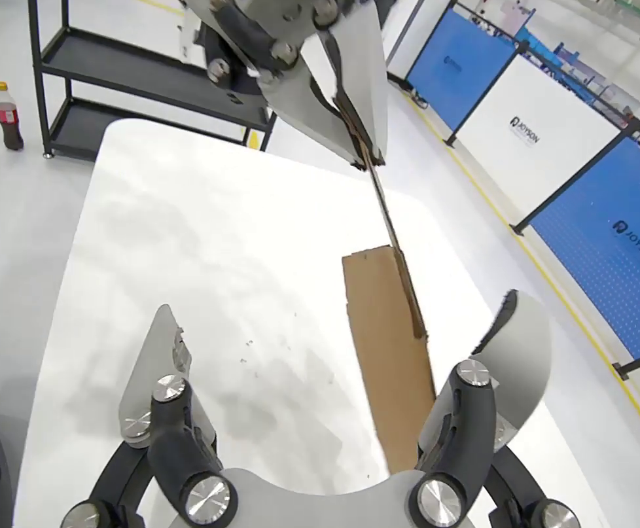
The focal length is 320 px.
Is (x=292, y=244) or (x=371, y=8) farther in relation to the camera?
(x=292, y=244)

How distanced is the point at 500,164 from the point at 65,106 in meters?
3.44

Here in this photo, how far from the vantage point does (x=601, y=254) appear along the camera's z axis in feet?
7.47

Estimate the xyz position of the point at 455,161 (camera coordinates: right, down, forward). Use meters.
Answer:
(1.351, -1.046, 3.268)

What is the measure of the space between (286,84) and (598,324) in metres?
3.05

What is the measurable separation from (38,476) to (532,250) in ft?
10.48

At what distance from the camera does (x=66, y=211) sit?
3.599 feet

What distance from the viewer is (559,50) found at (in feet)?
14.80

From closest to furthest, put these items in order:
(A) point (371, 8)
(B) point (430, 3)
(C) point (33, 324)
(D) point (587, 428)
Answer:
1. (A) point (371, 8)
2. (C) point (33, 324)
3. (D) point (587, 428)
4. (B) point (430, 3)

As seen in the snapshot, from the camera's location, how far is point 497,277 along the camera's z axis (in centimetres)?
211.8

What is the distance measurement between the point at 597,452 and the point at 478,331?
5.872 feet

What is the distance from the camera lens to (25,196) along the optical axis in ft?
3.52

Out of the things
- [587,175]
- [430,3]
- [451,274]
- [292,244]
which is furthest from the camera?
[430,3]

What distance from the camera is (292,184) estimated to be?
0.51 metres

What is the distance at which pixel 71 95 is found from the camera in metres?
1.42

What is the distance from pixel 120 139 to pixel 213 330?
11.91 inches

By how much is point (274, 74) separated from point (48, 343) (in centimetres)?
26.1

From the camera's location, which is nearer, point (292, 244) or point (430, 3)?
point (292, 244)

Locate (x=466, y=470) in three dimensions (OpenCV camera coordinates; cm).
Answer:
(3.0, 4.3, 6.0)

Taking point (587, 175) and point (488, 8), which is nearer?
point (587, 175)

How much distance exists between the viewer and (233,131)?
1697mm

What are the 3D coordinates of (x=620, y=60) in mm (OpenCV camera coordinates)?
(3998, -2766, 3890)

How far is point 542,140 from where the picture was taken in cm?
280.7
